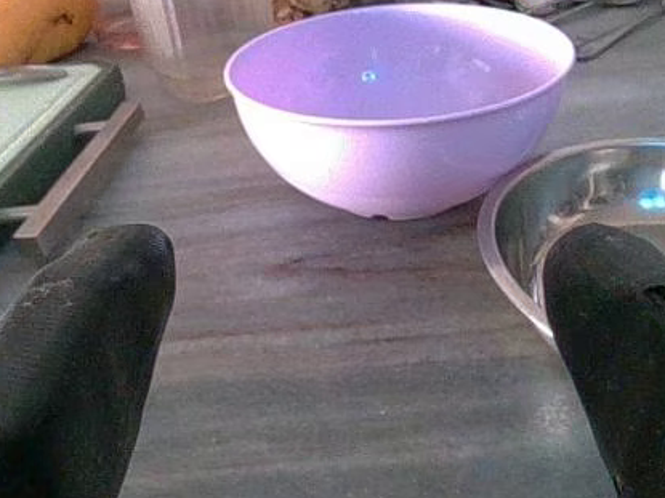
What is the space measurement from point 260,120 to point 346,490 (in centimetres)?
12.6

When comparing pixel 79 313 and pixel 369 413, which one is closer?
pixel 79 313

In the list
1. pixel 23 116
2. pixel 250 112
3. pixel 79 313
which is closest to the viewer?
pixel 79 313

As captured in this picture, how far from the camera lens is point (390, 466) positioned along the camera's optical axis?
17.5 centimetres

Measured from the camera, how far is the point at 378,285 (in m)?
0.235

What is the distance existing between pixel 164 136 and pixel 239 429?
8.62 inches

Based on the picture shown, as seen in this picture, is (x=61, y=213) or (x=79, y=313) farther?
(x=61, y=213)

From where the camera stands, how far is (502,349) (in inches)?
8.03

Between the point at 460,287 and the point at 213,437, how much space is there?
98 millimetres

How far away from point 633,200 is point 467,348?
9.0 centimetres

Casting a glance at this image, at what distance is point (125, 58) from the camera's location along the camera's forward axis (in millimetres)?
478

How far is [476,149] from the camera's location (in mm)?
216

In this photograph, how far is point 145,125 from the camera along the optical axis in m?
0.377

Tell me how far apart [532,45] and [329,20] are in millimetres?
98

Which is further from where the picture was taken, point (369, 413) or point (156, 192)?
point (156, 192)

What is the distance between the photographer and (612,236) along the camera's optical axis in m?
0.092

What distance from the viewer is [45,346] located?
6.4 centimetres

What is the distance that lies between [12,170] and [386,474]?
8.94 inches

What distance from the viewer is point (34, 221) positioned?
0.873 ft

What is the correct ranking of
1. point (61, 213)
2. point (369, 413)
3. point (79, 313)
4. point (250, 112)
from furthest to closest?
point (61, 213), point (250, 112), point (369, 413), point (79, 313)

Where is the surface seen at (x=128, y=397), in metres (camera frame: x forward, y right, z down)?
(0.084, -0.026, 0.019)

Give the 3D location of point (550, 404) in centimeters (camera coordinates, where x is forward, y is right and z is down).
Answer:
(18.6, 6.1, 4.4)

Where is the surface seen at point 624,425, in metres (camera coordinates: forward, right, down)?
(0.079, 0.035, 0.021)
